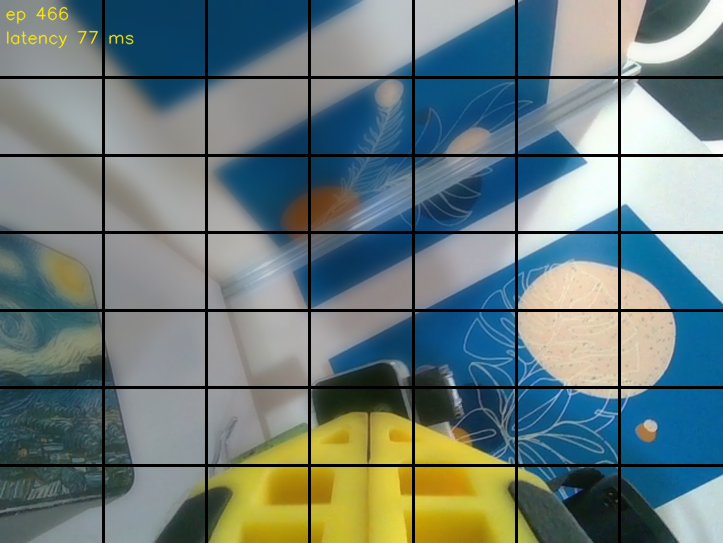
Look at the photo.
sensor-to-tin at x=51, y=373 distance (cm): 25.8
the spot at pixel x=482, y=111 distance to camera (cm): 84.4
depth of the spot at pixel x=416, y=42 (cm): 66.8
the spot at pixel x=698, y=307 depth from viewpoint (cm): 70.1
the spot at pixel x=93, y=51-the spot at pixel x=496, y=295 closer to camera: spot at pixel x=93, y=51
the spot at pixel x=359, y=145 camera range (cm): 78.5
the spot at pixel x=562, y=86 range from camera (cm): 87.8
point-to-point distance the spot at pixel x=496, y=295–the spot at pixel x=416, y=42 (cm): 44.0
